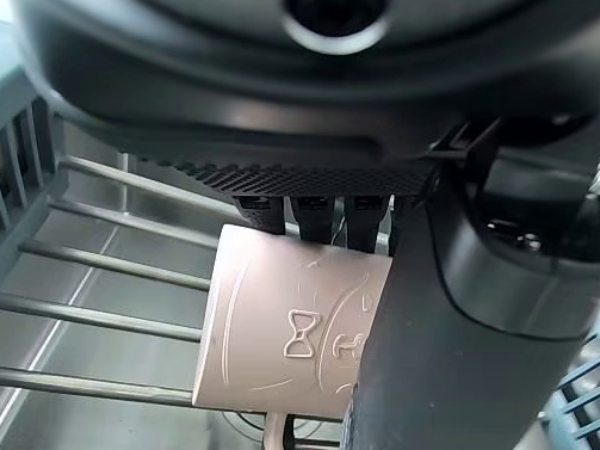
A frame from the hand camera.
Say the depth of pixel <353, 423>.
90 mm

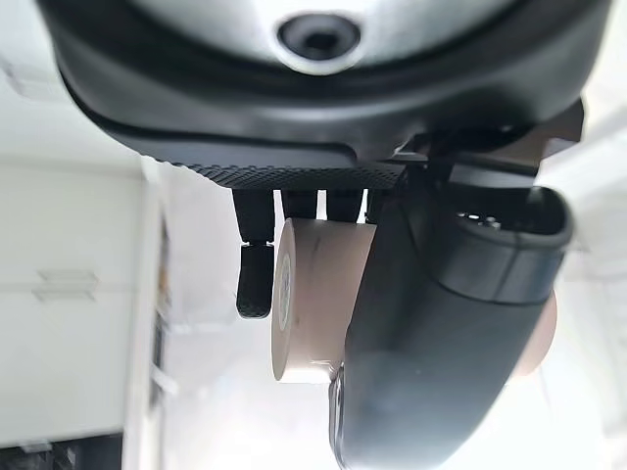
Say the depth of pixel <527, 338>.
64 mm

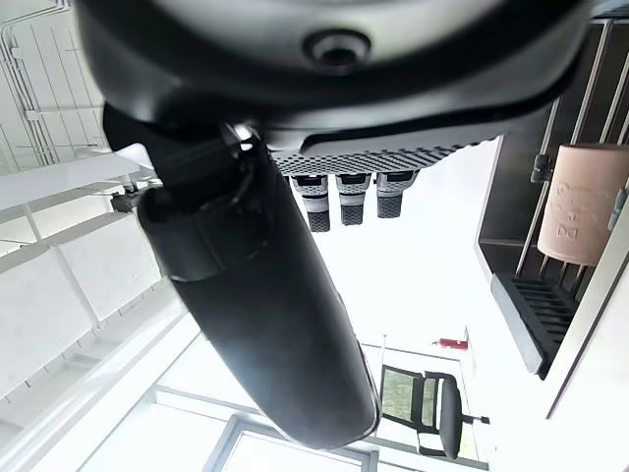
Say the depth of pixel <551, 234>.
282 mm

